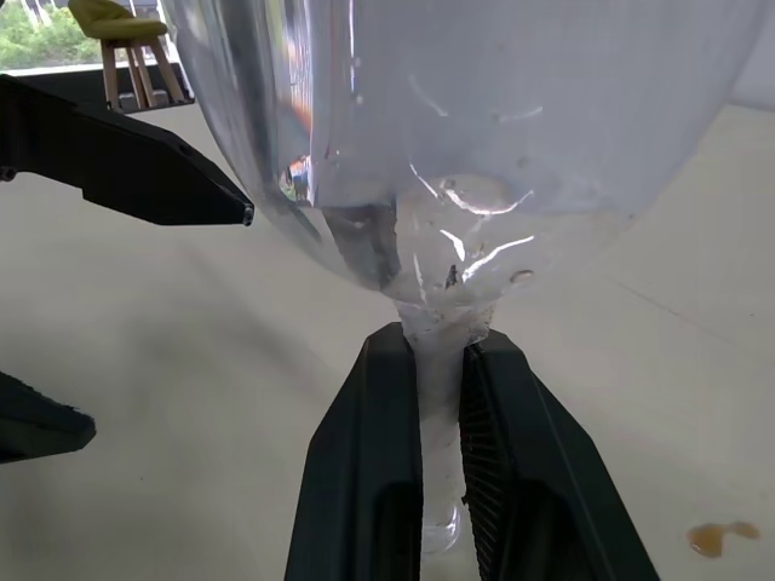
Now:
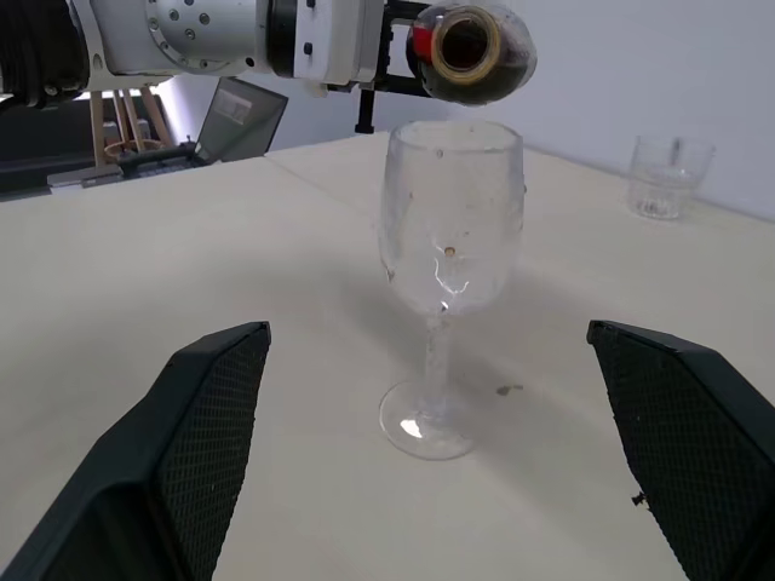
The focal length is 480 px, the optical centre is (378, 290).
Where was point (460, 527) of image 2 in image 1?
out of view
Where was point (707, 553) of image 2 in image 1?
on the gripper
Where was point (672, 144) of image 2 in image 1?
out of view
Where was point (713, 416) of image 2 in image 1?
on the gripper
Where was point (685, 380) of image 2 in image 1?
on the gripper
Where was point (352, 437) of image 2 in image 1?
out of view
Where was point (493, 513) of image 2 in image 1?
out of view
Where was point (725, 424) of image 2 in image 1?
on the gripper
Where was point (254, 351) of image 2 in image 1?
on the gripper
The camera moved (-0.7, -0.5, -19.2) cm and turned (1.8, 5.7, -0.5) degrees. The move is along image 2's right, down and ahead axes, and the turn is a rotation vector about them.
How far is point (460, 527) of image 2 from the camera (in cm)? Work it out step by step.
Same point in image 1: out of view, so can't triangulate
Estimated depth ≈ 24.2 cm
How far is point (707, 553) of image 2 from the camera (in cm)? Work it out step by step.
Same point in image 1: it moves with the camera, so can't triangulate
Estimated depth ≈ 6.7 cm
